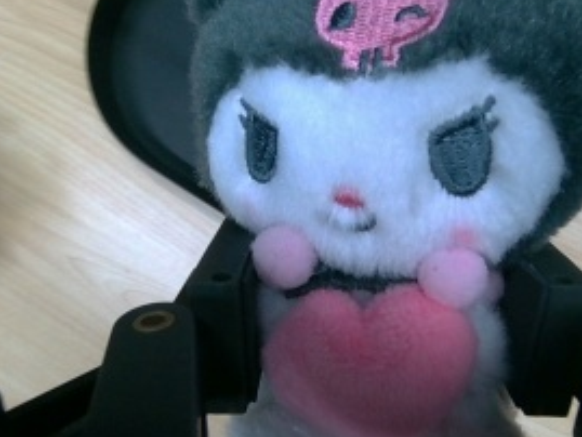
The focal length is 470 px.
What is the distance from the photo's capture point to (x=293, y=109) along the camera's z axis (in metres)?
0.073

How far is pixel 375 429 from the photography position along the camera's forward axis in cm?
7.0

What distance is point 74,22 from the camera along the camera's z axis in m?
0.337

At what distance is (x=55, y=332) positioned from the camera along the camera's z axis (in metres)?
0.355

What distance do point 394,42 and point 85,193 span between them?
0.321 meters

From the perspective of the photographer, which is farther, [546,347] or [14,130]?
[14,130]

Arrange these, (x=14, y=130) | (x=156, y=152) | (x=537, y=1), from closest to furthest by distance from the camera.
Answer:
(x=537, y=1), (x=156, y=152), (x=14, y=130)

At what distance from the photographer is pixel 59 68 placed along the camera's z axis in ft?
1.121

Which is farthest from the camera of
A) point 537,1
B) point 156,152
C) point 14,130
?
point 14,130

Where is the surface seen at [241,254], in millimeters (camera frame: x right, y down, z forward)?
(-8, 6, 84)

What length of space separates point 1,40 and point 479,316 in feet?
1.262

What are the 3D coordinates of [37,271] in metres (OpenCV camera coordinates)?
(-0.181, 0.038, 0.355)

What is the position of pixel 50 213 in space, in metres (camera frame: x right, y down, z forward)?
(-0.170, -0.004, 0.350)

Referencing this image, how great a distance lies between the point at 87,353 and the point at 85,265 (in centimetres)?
6.5

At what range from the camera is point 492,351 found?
7.8 centimetres

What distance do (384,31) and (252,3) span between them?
0.022 metres

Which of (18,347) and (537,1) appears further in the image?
(18,347)

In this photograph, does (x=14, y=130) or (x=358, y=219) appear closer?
(x=358, y=219)

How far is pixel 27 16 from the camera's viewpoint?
34.4 centimetres

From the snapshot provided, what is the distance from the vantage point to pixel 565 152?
6.5cm

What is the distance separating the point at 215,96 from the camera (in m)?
0.083

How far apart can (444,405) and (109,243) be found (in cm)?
31.2

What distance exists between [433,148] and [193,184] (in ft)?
0.873
